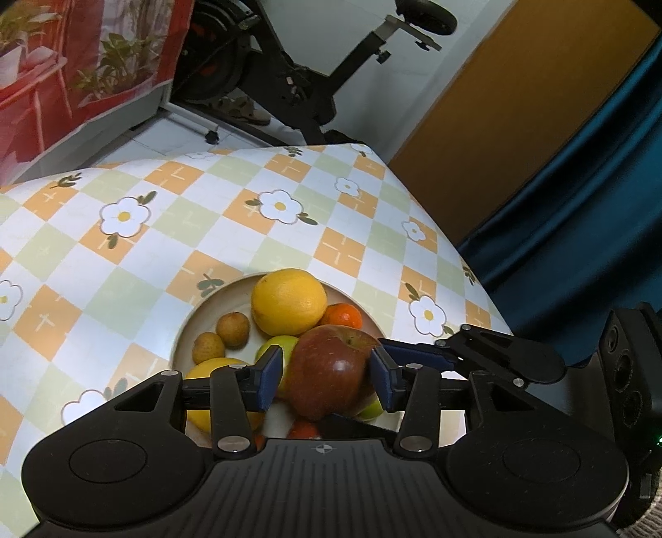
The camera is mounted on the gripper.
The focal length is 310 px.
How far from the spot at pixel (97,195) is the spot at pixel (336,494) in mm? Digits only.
355
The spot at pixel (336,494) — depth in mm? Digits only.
47
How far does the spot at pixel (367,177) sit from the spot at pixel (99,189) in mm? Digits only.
382
